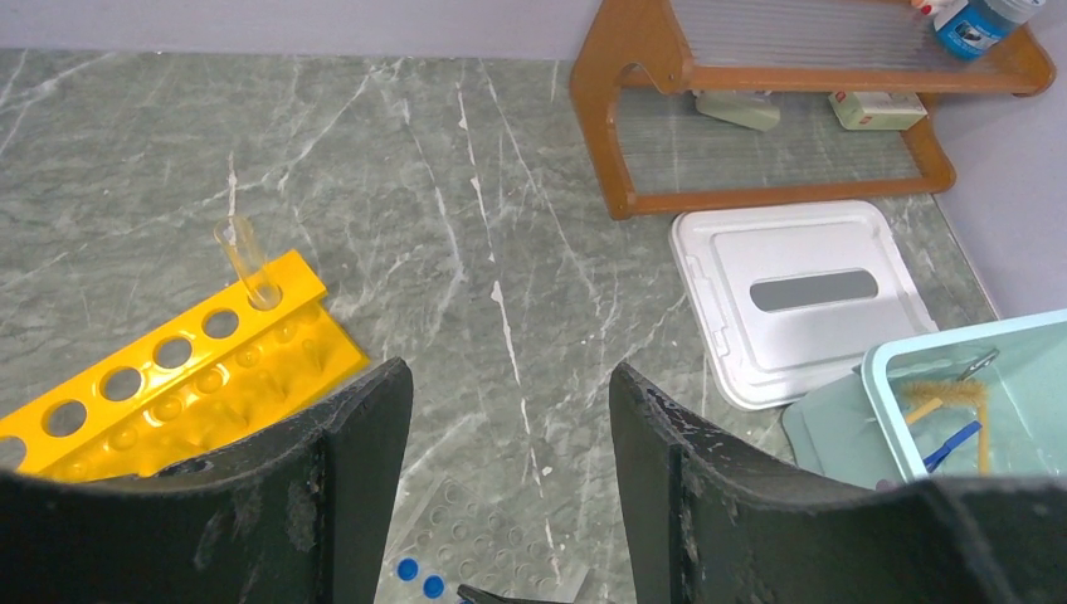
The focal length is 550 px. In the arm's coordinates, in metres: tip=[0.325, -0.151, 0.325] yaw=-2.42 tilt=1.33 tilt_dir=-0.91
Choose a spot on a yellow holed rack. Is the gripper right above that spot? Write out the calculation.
Yellow holed rack: at (257, 371)
Spot straight below the gripper: (425, 489)
Gap right in the image ≈ -0.138 m
Gap up in the image ≈ 0.080 m
Image right, in the arm's axes = (cos(yaw), sin(yaw)) = (cos(-2.42), sin(-2.42)) = (-0.751, -0.661)
Image up, in the arm's axes = (-sin(yaw), cos(yaw)) = (0.661, -0.751)
Move = gap right * image right + gap up * image up = -0.138 * (-0.751, -0.661) + 0.080 * (0.661, -0.751) = (0.157, 0.031) m
Goal = tip + move = (0.325, -0.151) + (0.157, 0.031) = (0.482, -0.120) m
Length of the move = sqrt(0.157^2 + 0.031^2) = 0.160 m
Lined up (within 0.02 m)? 0.160 >= 0.02, so no
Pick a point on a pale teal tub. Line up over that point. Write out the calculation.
Pale teal tub: at (857, 446)
Spot straight below the gripper: (425, 489)
Gap right in the image ≈ 0.325 m
Gap up in the image ≈ 0.035 m
Image right, in the arm's axes = (cos(yaw), sin(yaw)) = (cos(-2.42), sin(-2.42)) = (-0.751, -0.661)
Image up, in the arm's axes = (-sin(yaw), cos(yaw)) = (0.661, -0.751)
Move = gap right * image right + gap up * image up = 0.325 * (-0.751, -0.661) + 0.035 * (0.661, -0.751) = (-0.221, -0.241) m
Goal = tip + move = (0.325, -0.151) + (-0.221, -0.241) = (0.104, -0.392) m
Length of the move = sqrt((-0.221)^2 + (-0.241)^2) = 0.327 m
Lined up before the move (within 0.02 m)? 0.327 >= 0.02, so no
